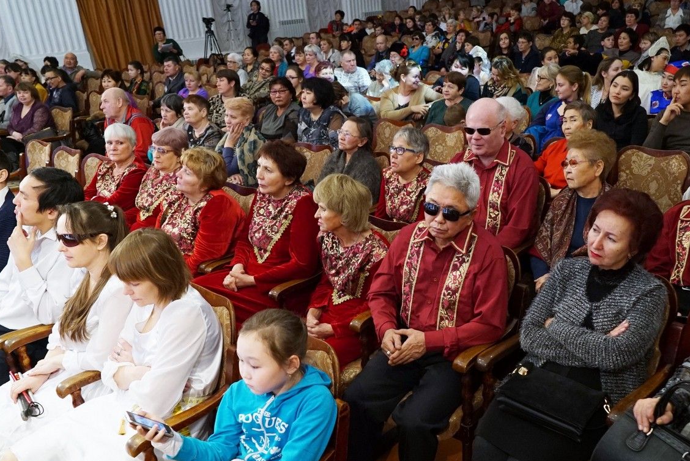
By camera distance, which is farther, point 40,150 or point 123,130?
point 40,150

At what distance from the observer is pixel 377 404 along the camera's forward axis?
2.12 m

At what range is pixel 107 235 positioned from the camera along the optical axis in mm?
2398

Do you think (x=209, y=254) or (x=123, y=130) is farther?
(x=123, y=130)

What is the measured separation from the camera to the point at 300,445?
5.01 feet

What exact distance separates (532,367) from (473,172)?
74 cm

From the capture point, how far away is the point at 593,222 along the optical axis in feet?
6.39

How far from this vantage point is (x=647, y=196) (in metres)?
1.94

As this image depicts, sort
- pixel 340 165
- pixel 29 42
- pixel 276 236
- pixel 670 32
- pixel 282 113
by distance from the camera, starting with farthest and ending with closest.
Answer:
pixel 29 42 → pixel 670 32 → pixel 282 113 → pixel 340 165 → pixel 276 236

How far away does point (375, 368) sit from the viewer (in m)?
2.21

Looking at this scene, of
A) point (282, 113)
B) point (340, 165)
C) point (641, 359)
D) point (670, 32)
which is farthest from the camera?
point (670, 32)

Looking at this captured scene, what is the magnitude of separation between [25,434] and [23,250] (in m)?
0.90

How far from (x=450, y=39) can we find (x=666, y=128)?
6622mm

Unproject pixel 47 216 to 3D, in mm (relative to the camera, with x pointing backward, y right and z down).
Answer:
(-2755, -1284, -57)

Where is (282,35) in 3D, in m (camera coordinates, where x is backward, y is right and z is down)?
(-14.10, -1.38, -4.38)

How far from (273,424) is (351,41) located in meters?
9.38

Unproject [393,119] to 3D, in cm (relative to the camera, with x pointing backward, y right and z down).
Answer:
(-524, 43, -95)

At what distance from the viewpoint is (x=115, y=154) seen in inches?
168

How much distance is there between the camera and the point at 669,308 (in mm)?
1891

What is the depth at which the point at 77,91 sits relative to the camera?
886 centimetres

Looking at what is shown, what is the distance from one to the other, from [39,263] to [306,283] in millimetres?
1145

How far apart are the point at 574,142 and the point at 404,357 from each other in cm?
141
